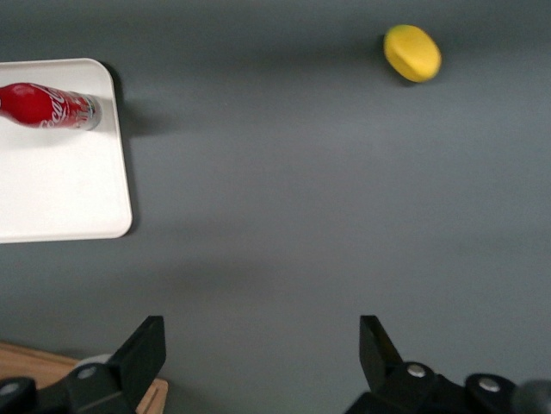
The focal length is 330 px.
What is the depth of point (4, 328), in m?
0.567
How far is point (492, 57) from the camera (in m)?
0.476
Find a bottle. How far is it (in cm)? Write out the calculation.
Pixel: (47, 107)
Endpoints: (48, 128), (51, 88)
Size in the image = √((51 - 48)² + (128 - 88)²) = 40 px
True size ≈ 4.7 cm
Distance from the camera = focal length · true size / size in the image = 330 · 4.7 / 40 = 38.8 cm
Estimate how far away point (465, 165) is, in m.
0.508
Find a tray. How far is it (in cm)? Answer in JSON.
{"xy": [59, 190], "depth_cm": 51.7}
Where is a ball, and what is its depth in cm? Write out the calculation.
Pixel: (412, 53)
Endpoints: (388, 29), (435, 76)
Size in the image = √((435 - 388)² + (76 - 29)²) = 66 px
True size ≈ 9.0 cm
Distance from the camera = focal length · true size / size in the image = 330 · 9.0 / 66 = 45.0 cm
